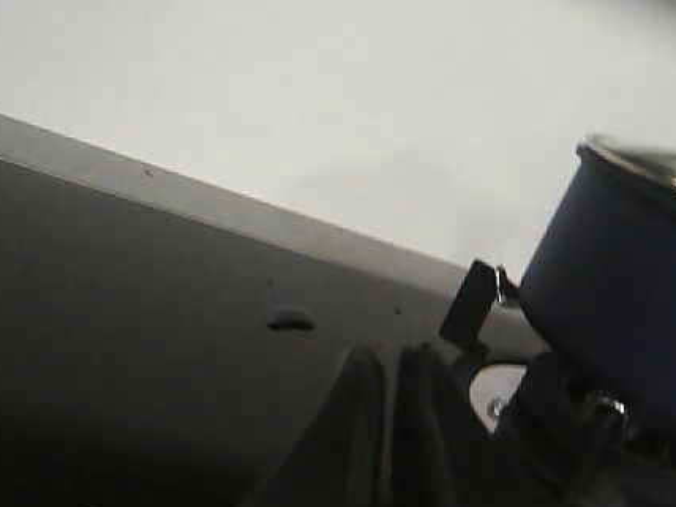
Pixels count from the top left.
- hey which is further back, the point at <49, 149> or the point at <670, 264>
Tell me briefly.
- The point at <49, 149> lies farther out.
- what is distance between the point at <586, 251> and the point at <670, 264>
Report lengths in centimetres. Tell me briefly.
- Close to 3.6 cm.
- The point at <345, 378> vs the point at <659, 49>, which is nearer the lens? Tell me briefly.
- Going with the point at <345, 378>.
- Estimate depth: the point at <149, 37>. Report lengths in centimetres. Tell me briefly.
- Depth: 54.0 cm.
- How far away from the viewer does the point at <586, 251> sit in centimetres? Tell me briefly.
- Depth: 32.3 cm.
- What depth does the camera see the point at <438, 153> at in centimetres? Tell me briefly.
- Its depth is about 59.2 cm.
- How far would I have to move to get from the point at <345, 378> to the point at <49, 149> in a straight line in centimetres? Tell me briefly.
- My estimate is 47.6 cm.
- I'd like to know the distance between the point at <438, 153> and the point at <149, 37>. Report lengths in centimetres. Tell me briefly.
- About 22.6 cm.
